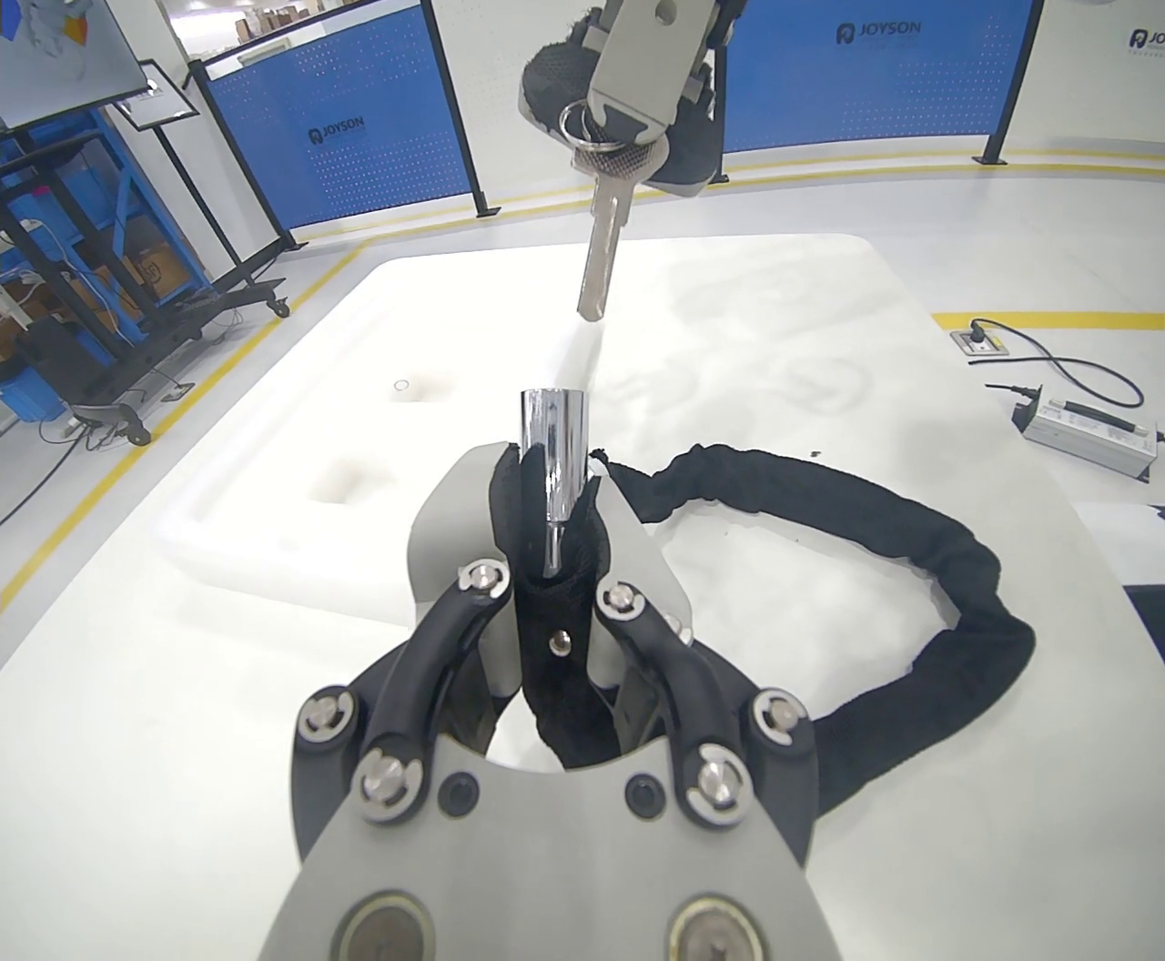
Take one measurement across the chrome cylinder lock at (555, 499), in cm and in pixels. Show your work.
True size: about 4.9 cm
Edge pixels: (553, 388), (557, 570)
Apparent size = sqrt((557 - 553)^2 + (570 - 388)^2) = 182 px
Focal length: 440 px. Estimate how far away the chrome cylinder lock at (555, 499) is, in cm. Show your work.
Depth = focal length * true size / apparent size = 440 * 4.9 / 182 = 11.8 cm
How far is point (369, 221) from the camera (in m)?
3.035
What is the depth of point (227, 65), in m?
2.343
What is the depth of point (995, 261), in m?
1.489
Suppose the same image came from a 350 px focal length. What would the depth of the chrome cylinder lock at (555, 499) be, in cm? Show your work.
Depth = focal length * true size / apparent size = 350 * 4.9 / 182 = 9.4 cm
